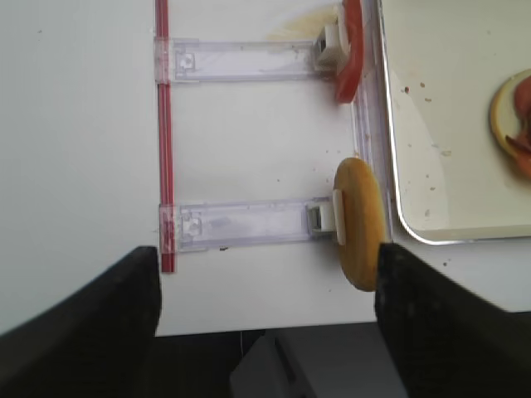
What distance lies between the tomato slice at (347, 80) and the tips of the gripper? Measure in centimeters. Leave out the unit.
21.8

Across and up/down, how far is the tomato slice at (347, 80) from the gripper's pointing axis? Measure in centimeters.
right by 6.1 / up by 2.8

